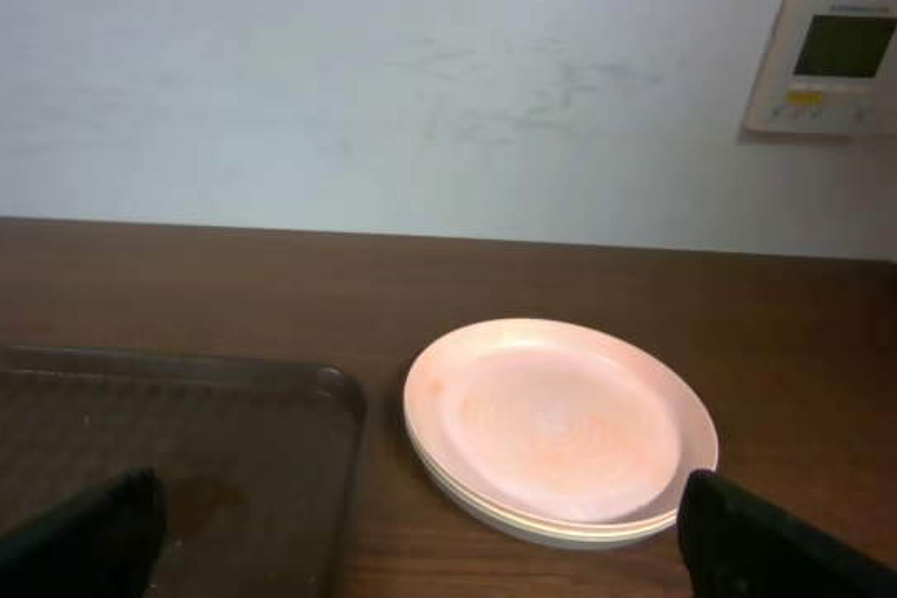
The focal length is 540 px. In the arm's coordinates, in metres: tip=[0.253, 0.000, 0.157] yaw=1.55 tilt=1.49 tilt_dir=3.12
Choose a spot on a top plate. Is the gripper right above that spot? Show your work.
Top plate: pixel (558, 427)
Where the gripper would land: below the image
Error right in the image ~ 0.096 m
Error up in the image ~ 0.198 m
Image right, in the arm's axes = (cos(yaw), sin(yaw)) = (cos(1.55), sin(1.55)) = (0.021, 1.000)
Image up, in the arm's axes = (-sin(yaw), cos(yaw)) = (-1.000, 0.021)
Move = error right * image right + error up * image up = 0.096 * (0.021, 1.000) + 0.198 * (-1.000, 0.021) = (-0.196, 0.100) m
New position = tip + move = (0.253, 0.000) + (-0.196, 0.100) = (0.057, 0.100) m
Distance to move = sqrt((-0.196)**2 + 0.100**2) = 0.220 m
Lined up (within 0.02 m)? 0.220 >= 0.02, so no
